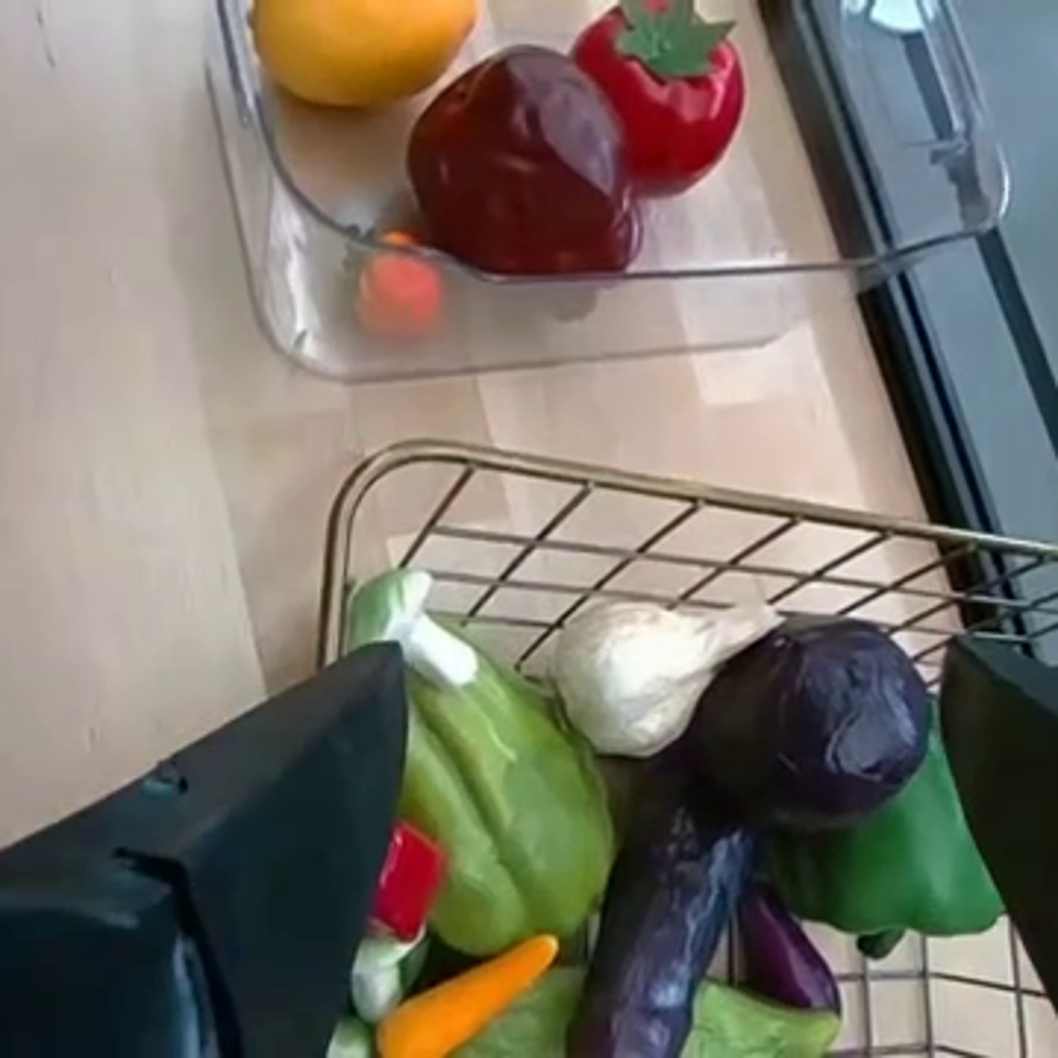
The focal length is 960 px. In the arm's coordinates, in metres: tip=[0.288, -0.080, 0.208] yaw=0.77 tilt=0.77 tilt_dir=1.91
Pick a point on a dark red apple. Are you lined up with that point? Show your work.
Dark red apple: pixel (515, 163)
Spot straight below the gripper: (350, 788)
Gap right in the image ≈ 0.025 m
Gap up in the image ≈ 0.185 m
Image right, in the arm's axes = (cos(yaw), sin(yaw)) = (cos(0.77), sin(0.77)) = (0.718, 0.696)
Image up, in the arm's axes = (-sin(yaw), cos(yaw)) = (-0.696, 0.718)
Move = gap right × image right + gap up × image up = 0.025 × (0.718, 0.696) + 0.185 × (-0.696, 0.718) = (-0.111, 0.150) m
Goal = tip + move = (0.288, -0.080) + (-0.111, 0.150) = (0.177, 0.070) m
Distance to move = √((-0.111)² + 0.150²) = 0.187 m
Lined up (within 0.02 m)? 0.187 ≥ 0.02, so no
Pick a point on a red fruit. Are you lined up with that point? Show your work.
Red fruit: pixel (659, 83)
Spot straight below the gripper: (350, 788)
Gap right in the image ≈ 0.078 m
Gap up in the image ≈ 0.239 m
Image right, in the arm's axes = (cos(yaw), sin(yaw)) = (cos(0.77), sin(0.77)) = (0.718, 0.696)
Image up, in the arm's axes = (-sin(yaw), cos(yaw)) = (-0.696, 0.718)
Move = gap right × image right + gap up × image up = 0.078 × (0.718, 0.696) + 0.239 × (-0.696, 0.718) = (-0.110, 0.226) m
Goal = tip + move = (0.288, -0.080) + (-0.110, 0.226) = (0.178, 0.146) m
Distance to move = √((-0.110)² + 0.226²) = 0.251 m
Lined up (within 0.02 m)? 0.251 ≥ 0.02, so no
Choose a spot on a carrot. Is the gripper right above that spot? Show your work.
Carrot: pixel (459, 997)
Spot straight below the gripper: (350, 788)
Gap right in the image ≈ 0.026 m
Gap up in the image ≈ -0.055 m
Image right, in the arm's axes = (cos(yaw), sin(yaw)) = (cos(0.77), sin(0.77)) = (0.718, 0.696)
Image up, in the arm's axes = (-sin(yaw), cos(yaw)) = (-0.696, 0.718)
Move = gap right × image right + gap up × image up = 0.026 × (0.718, 0.696) + (-0.055) × (-0.696, 0.718) = (0.057, -0.021) m
Goal = tip + move = (0.288, -0.080) + (0.057, -0.021) = (0.345, -0.101) m
Distance to move = √(0.057² + (-0.021)²) = 0.061 m
Lined up (within 0.02 m)? 0.061 ≥ 0.02, so no
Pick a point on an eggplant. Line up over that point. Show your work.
Eggplant: pixel (815, 721)
Spot straight below the gripper: (350, 788)
Gap right in the image ≈ 0.109 m
Gap up in the image ≈ 0.015 m
Image right, in the arm's axes = (cos(yaw), sin(yaw)) = (cos(0.77), sin(0.77)) = (0.718, 0.696)
Image up, in the arm's axes = (-sin(yaw), cos(yaw)) = (-0.696, 0.718)
Move = gap right × image right + gap up × image up = 0.109 × (0.718, 0.696) + 0.015 × (-0.696, 0.718) = (0.068, 0.087) m
Goal = tip + move = (0.288, -0.080) + (0.068, 0.087) = (0.356, 0.007) m
Distance to move = √(0.068² + 0.087²) = 0.110 m
Lined up before the move (within 0.02 m)? 0.110 ≥ 0.02, so no
